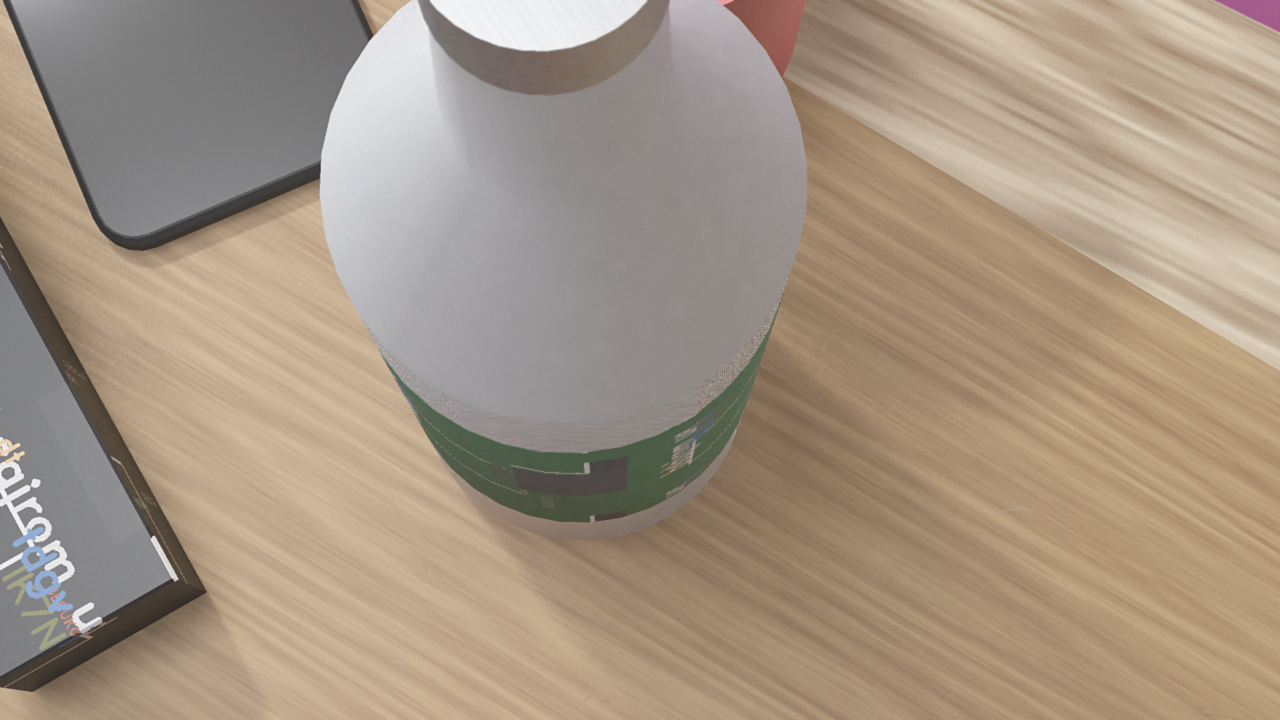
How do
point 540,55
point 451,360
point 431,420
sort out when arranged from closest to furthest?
point 540,55 → point 451,360 → point 431,420

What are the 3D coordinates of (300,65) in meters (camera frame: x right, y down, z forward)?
(-0.080, -0.069, 0.557)

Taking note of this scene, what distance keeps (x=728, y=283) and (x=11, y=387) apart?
22.0cm

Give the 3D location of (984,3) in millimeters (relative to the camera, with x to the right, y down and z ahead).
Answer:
(83, -86, 570)

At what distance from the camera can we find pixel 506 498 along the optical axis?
0.489 m

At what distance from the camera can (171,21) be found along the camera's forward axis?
0.559m

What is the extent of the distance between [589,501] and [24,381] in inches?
5.24

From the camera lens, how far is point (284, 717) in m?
0.539

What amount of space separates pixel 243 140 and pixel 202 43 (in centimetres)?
2.6

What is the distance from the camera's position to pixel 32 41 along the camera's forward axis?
0.558 metres

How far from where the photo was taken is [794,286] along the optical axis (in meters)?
0.558

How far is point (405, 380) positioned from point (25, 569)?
152mm

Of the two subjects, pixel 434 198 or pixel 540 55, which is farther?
pixel 434 198

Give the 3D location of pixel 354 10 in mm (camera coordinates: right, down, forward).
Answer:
(-67, -82, 560)

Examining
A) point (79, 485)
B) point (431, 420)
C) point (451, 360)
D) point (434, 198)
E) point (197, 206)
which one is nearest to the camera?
point (434, 198)

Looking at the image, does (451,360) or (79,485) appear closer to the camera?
(451,360)

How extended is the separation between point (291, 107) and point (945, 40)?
156 mm

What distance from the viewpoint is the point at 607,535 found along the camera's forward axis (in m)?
0.541

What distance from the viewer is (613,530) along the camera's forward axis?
0.532 m

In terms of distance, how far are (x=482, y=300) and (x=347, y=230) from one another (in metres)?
0.031

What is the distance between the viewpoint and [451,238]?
33.3 centimetres

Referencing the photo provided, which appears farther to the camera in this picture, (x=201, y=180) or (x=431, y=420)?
(x=201, y=180)

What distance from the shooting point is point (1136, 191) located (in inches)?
22.15
